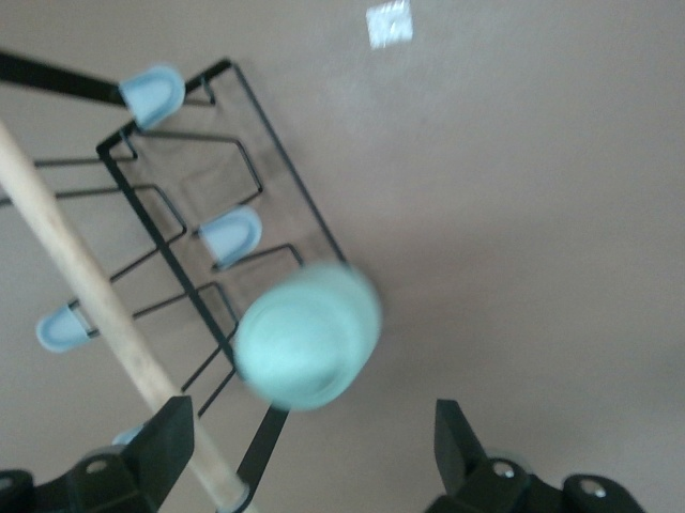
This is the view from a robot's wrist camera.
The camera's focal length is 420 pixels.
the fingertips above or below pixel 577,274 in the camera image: below
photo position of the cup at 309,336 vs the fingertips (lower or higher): higher
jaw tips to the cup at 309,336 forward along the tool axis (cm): 6.5
